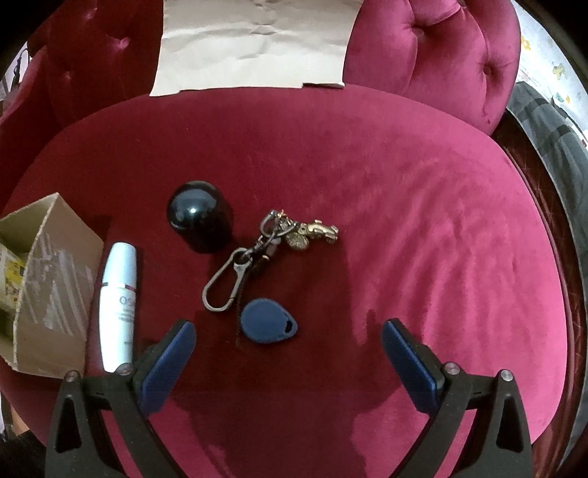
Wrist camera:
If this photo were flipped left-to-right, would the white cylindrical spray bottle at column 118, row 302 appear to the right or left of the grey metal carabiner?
Right.
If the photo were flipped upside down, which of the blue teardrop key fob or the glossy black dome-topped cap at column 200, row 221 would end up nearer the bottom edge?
The glossy black dome-topped cap.
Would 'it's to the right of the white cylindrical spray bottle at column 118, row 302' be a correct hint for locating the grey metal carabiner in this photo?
Yes.
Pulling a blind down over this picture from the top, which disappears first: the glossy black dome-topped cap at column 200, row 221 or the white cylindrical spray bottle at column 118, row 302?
The glossy black dome-topped cap.
